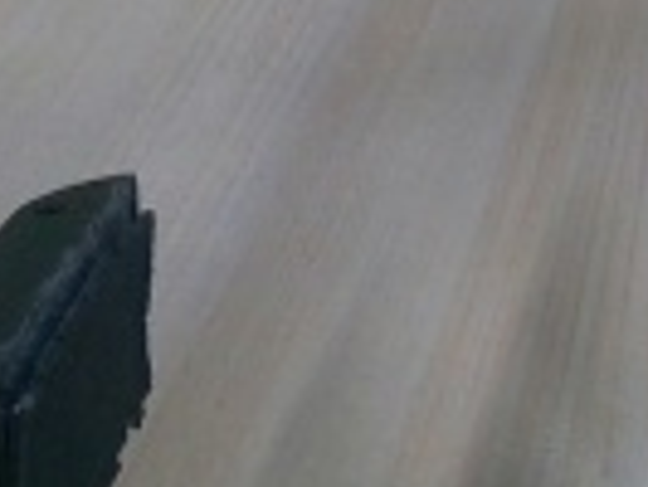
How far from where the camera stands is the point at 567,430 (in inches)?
5.51

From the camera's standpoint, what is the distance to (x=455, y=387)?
0.468 ft

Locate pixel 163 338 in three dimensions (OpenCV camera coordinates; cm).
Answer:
(-2.1, 1.3, 14.5)

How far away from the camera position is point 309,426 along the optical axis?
0.139m

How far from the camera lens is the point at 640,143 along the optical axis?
165 mm

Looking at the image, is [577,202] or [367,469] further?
[577,202]

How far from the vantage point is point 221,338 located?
14.5 cm

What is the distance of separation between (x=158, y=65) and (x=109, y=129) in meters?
0.014

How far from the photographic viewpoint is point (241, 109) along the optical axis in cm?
16.5

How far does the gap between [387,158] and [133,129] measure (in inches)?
1.54

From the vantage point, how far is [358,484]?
0.136m

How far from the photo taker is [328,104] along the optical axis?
0.166 metres

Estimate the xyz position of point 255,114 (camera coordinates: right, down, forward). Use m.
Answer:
(-0.010, -0.020, 0.165)

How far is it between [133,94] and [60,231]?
0.081 m

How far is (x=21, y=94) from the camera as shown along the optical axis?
0.165 meters

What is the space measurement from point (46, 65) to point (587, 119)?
86 millimetres

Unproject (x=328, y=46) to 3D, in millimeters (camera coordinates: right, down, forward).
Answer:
(1, -33, 173)

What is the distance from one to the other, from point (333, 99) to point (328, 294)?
35 millimetres

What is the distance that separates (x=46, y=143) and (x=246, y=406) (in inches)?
2.06
